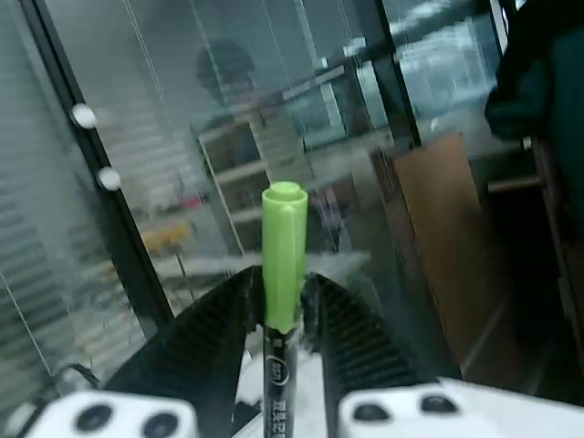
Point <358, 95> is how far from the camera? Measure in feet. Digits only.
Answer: 3.9
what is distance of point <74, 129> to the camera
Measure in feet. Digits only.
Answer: 2.1
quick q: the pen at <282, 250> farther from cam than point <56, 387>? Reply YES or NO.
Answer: NO
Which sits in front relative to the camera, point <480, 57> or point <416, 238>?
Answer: point <416, 238>
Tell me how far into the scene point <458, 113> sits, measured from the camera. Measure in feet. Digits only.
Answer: 5.1
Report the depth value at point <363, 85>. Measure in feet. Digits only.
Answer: 4.0
